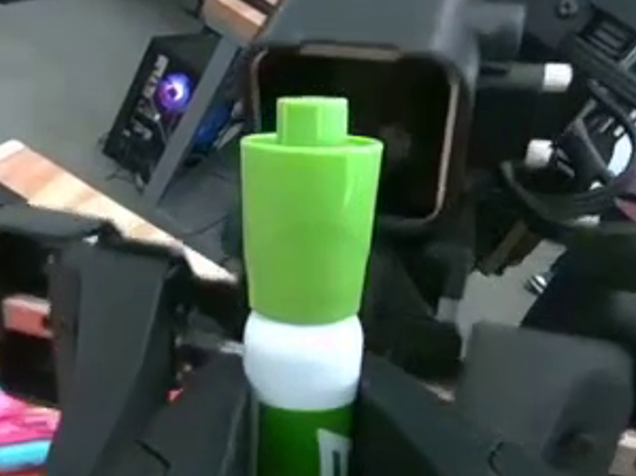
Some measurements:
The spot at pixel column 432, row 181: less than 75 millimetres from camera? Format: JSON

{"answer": false}

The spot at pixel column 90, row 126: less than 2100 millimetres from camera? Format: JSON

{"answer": false}

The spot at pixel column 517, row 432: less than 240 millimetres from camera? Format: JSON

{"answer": true}

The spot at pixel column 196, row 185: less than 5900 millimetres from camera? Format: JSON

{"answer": true}

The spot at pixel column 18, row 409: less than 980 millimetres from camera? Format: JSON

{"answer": true}

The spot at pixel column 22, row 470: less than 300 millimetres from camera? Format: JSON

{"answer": false}

